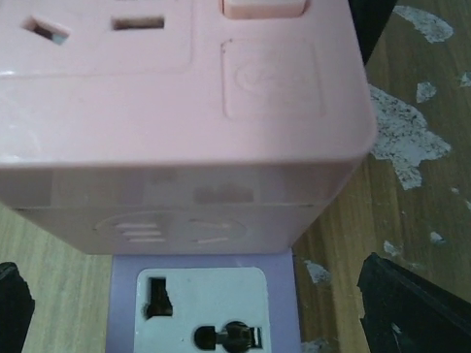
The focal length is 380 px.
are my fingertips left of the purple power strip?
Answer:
yes
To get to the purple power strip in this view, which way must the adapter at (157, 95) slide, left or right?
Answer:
right
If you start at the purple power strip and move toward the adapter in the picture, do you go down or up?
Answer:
up
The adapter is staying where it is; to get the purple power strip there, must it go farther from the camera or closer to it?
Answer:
closer
